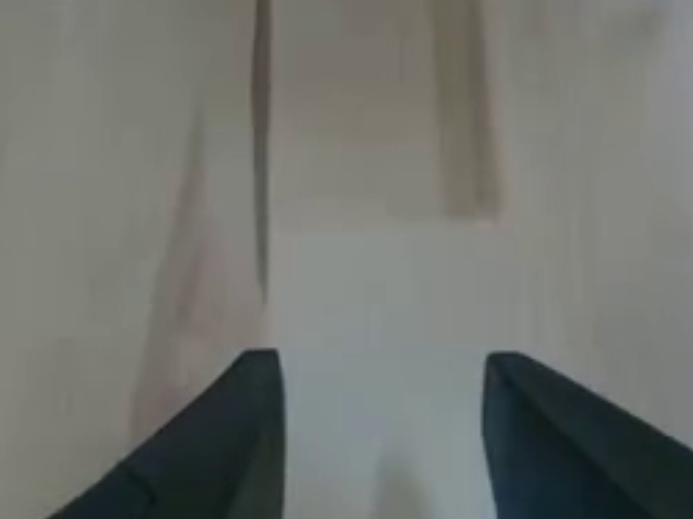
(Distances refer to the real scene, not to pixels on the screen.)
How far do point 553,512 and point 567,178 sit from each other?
0.097m

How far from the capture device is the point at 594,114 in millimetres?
175

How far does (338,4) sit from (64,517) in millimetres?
139

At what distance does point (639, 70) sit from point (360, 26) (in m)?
0.056

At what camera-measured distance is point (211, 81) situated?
175 millimetres

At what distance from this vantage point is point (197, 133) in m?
0.171

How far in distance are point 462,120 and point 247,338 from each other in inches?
2.34

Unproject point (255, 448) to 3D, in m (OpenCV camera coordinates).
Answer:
(-0.008, 0.017, 0.079)

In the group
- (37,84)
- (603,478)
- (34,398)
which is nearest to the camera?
(603,478)

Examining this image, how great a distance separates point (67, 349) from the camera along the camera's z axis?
0.156 metres

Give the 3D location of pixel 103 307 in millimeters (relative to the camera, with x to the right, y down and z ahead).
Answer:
(-44, 9, 158)

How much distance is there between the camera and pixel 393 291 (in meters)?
0.161

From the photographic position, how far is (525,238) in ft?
0.543

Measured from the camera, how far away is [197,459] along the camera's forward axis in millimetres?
76

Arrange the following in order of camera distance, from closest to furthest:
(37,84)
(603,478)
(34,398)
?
(603,478) < (34,398) < (37,84)

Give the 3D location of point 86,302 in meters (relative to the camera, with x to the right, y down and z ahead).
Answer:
(-0.047, 0.008, 0.159)

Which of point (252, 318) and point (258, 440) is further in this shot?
point (252, 318)

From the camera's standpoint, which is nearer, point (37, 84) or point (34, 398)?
point (34, 398)

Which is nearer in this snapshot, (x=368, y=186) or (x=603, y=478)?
(x=603, y=478)

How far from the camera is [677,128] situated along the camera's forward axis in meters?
0.175

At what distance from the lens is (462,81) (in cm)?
17.7

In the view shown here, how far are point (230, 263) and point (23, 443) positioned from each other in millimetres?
47
